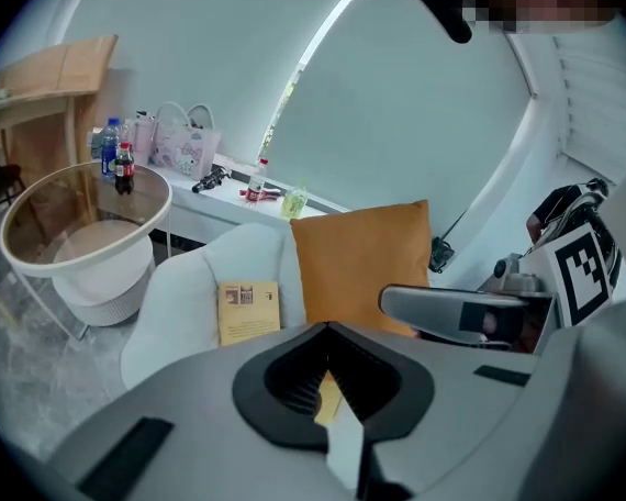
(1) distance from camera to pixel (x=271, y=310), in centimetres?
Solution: 45.0 centimetres.
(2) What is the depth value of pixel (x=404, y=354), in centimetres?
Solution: 6.5 centimetres.
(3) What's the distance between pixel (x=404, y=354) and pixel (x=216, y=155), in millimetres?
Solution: 1097 millimetres.
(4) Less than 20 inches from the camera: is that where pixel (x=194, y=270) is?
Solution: Yes.
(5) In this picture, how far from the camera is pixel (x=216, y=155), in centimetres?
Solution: 79.0 centimetres.
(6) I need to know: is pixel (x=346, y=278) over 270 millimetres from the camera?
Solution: Yes.
